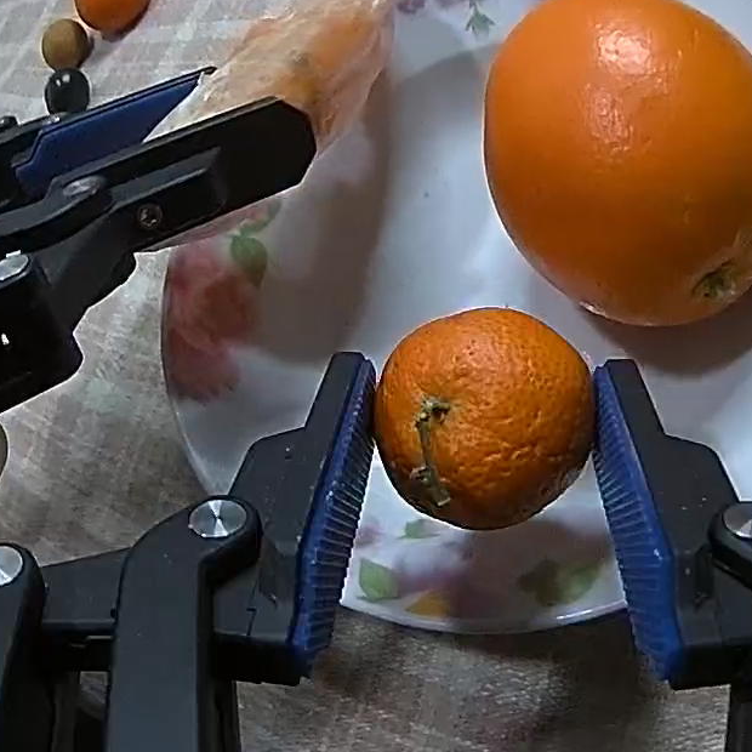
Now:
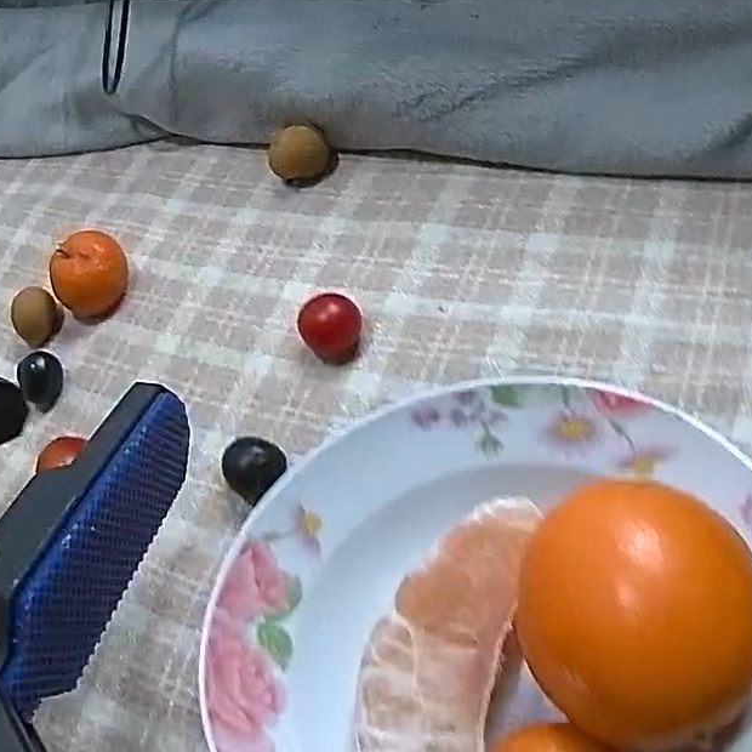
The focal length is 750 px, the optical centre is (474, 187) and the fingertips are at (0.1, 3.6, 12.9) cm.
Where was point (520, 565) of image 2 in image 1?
[485, 110]
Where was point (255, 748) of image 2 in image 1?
[215, 373]
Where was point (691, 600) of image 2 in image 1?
[687, 107]
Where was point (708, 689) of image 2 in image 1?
[720, 220]
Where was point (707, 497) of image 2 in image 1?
[707, 11]
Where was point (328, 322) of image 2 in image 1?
out of view
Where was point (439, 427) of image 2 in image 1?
[426, 12]
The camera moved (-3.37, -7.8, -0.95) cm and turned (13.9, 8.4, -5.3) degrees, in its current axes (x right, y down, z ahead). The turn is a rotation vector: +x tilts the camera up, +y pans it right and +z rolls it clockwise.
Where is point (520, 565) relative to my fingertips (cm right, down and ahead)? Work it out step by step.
Match in image 1: (485, 110)
Lens distortion: too large to triangulate
Estimated depth ~ 17.6 cm
Right of the camera ~ 1.2 cm
Down from the camera ~ 9.8 cm
From the fingertips = (right, down, depth) - fingertips = (1.2, 9.8, 17.6) - (0.1, 3.6, 12.9) = (1.1, 6.2, 4.7) cm
Between the fingers? no
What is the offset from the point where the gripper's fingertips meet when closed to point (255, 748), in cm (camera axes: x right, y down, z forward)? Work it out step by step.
Match in image 1: (215, 373)
Lens distortion: too large to triangulate
Estimated depth ~ 16.0 cm
Right of the camera ~ -6.2 cm
Down from the camera ~ 15.8 cm
From the fingertips = (right, down, depth) - fingertips = (-6.2, 15.8, 16.0) - (0.1, 3.6, 12.9) = (-6.3, 12.2, 3.1) cm
Between the fingers? no
